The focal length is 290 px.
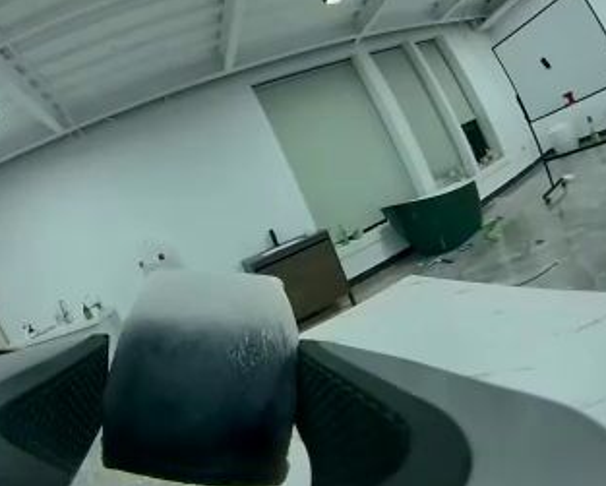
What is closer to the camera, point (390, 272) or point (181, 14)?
point (181, 14)

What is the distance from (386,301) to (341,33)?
3654mm

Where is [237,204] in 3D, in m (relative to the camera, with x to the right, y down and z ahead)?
(-0.661, -0.393, 2.923)

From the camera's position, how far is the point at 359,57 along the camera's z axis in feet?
11.786

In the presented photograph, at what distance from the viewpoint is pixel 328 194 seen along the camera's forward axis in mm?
3507

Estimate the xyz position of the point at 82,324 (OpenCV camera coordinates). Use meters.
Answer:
(-1.857, 0.797, 2.059)

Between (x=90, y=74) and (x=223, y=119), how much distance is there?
4.796 feet

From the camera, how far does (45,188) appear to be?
2211mm

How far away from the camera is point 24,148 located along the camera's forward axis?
1.960 m

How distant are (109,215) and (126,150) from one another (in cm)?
73.1

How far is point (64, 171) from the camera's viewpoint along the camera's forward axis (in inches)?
90.00

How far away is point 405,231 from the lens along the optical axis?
332.4 cm

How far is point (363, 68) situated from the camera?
142.78 inches

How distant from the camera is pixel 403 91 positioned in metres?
3.950

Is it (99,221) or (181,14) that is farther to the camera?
(99,221)

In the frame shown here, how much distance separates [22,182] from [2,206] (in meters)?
0.356

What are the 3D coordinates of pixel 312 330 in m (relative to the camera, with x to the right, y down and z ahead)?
(0.032, 0.240, 0.827)

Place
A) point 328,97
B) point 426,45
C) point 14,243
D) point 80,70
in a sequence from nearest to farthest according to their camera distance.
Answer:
point 80,70 < point 14,243 < point 328,97 < point 426,45

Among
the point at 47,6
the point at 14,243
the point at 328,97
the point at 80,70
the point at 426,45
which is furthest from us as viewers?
the point at 426,45

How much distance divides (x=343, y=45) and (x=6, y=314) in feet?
17.451

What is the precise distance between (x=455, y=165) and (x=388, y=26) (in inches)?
85.04

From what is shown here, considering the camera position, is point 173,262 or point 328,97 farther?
point 328,97

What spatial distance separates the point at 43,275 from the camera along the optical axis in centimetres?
222.0
